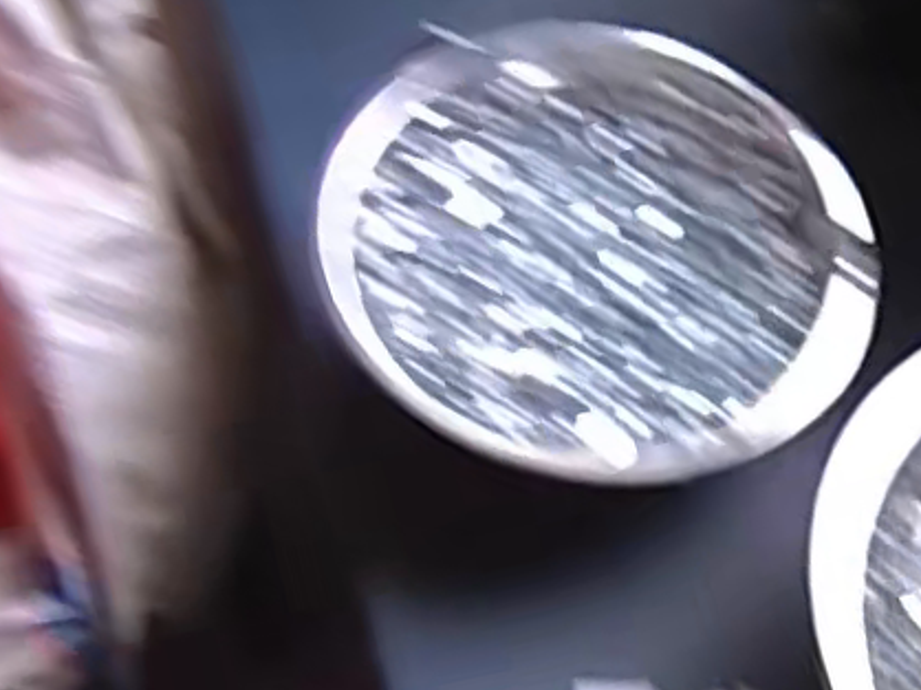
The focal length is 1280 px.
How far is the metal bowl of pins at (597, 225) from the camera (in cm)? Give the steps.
Edges: (313, 251), (878, 251)
Real span ≈ 18.9 cm
Span in the image = 878 - 313 = 565 px
Distance = focal length * real span / span in the image = 1280 * 18.9 / 565 = 42.8 cm
